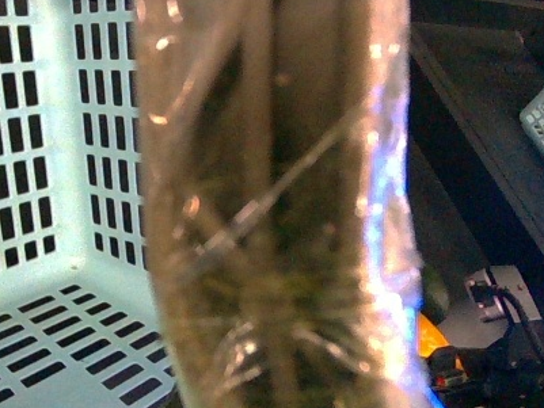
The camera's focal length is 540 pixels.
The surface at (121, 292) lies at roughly 34.4 centimetres from the camera.
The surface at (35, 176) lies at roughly 33.7 centimetres from the camera.
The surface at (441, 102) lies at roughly 86.9 centimetres from the camera.
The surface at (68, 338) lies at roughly 30.6 centimetres from the camera.
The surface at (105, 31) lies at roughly 29.5 centimetres from the camera.
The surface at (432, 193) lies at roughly 86.0 centimetres from the camera.
